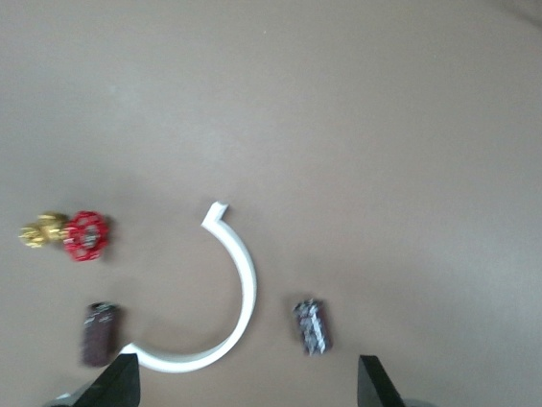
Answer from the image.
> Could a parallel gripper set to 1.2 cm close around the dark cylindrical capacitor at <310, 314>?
no
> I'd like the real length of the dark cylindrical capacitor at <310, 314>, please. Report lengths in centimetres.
5.5
